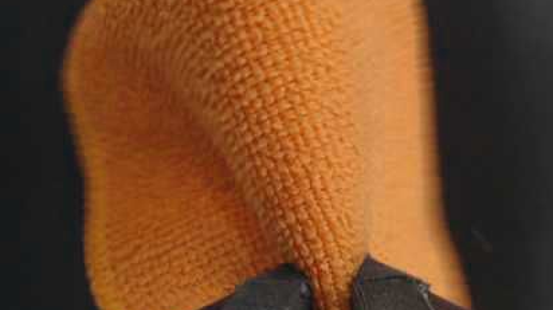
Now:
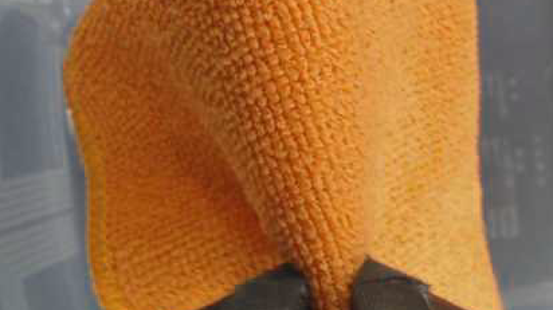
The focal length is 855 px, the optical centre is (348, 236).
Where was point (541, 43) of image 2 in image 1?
out of view
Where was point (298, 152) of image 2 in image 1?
moved
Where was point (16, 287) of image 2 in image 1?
out of view
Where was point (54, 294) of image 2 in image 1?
out of view
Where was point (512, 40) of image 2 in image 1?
out of view
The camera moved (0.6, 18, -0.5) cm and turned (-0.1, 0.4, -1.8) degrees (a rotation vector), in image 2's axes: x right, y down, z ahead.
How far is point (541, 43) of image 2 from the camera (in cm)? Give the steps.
Match in image 1: out of view, so can't triangulate
Depth ≈ 26.9 cm
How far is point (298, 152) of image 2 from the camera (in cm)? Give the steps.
Match in image 1: it moved, so can't triangulate
Depth ≈ 14.9 cm
